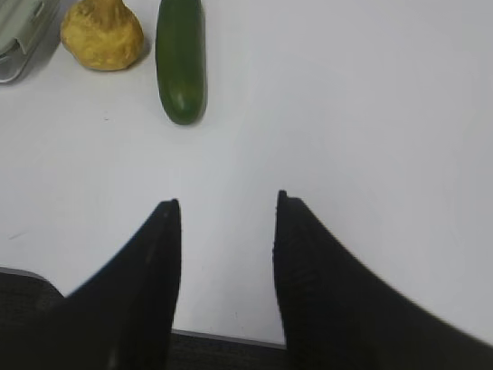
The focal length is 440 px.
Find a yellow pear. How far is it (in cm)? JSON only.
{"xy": [100, 31], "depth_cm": 38.9}
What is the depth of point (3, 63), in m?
0.385
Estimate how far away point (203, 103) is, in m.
0.418
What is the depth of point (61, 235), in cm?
34.3
